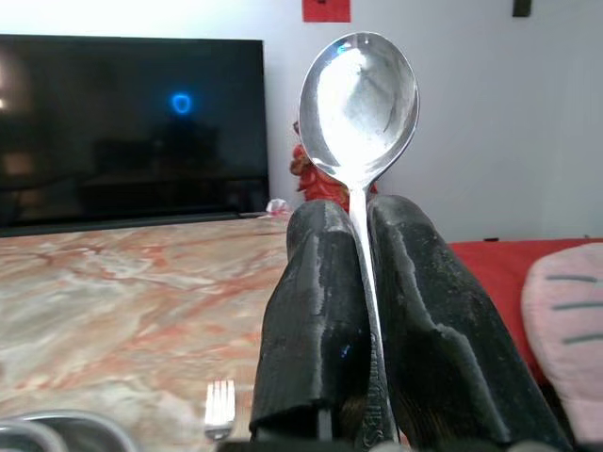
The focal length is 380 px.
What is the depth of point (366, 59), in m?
0.121
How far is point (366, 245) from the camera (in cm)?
8.9
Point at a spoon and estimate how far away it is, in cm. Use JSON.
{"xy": [359, 104], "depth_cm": 12.0}
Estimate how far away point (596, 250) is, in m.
0.689
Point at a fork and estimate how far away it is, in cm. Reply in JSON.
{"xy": [220, 391], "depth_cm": 35.3}
